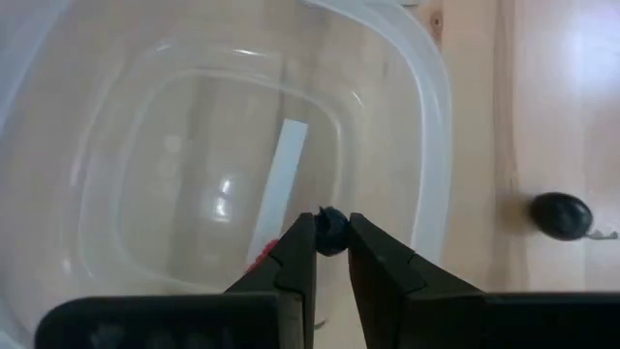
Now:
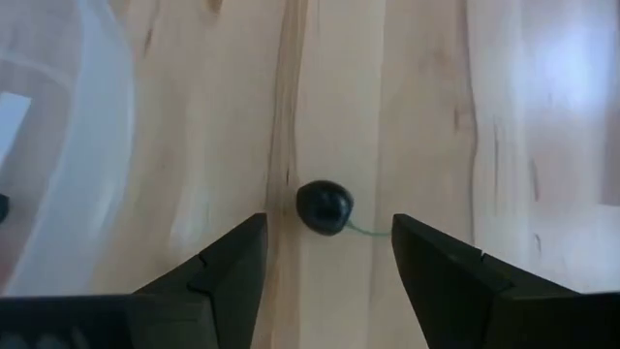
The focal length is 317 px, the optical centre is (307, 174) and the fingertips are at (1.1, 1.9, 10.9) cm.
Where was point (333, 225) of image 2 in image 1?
[573, 232]
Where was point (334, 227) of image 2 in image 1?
[575, 234]
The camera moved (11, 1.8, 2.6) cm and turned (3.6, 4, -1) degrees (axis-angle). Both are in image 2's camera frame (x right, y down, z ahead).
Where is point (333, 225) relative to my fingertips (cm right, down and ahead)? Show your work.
Same point in image 1: (573, 232)
Lens distortion: small
With the camera's turn undone = (573, 232) rotated by (-3.6, -4, 1) degrees = (539, 253)
Shift in x = 539 - 333 = 206 px
Pixels from centre = 539 - 307 = 232 px
Depth = (focal length * move right - pixels from centre * move ahead) / shift = (317 * 11 - 232 * 2.6) / 206 = (3487 - 603.2) / 206 = 2883.8 / 206 = 14.0 cm
Right of the camera = (x - centre x) * depth / focal length = (333 - 307) * 14.0 / 317 = 1.1 cm
Down from the camera = (y - centre y) * depth / focal length = (225 - 174) * 14.0 / 317 = 2.3 cm
From the fingertips = (right, down, depth) - fingertips = (1.1, 2.3, 14.0) - (1.1, 1.9, 10.9) = (0.0, 0.4, 3.1) cm
Between the fingers? no
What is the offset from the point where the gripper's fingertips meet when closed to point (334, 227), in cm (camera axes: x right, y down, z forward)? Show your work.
Same point in image 1: (575, 234)
Lens distortion: small
With the camera's turn undone = (575, 234) rotated by (-3.6, -4, 1) degrees = (541, 255)
Shift in x = 541 - 334 = 207 px
Pixels from centre = 541 - 307 = 234 px
Depth = (focal length * move right - pixels from centre * move ahead) / shift = (317 * 11 - 234 * 2.6) / 207 = (3487 - 608.4) / 207 = 2878.6 / 207 = 13.9 cm
Right of the camera = (x - centre x) * depth / focal length = (334 - 307) * 13.9 / 317 = 1.2 cm
Down from the camera = (y - centre y) * depth / focal length = (227 - 174) * 13.9 / 317 = 2.3 cm
From the fingertips = (right, down, depth) - fingertips = (1.2, 2.3, 13.9) - (1.1, 1.9, 10.9) = (0.1, 0.4, 3.0) cm
Between the fingers? no
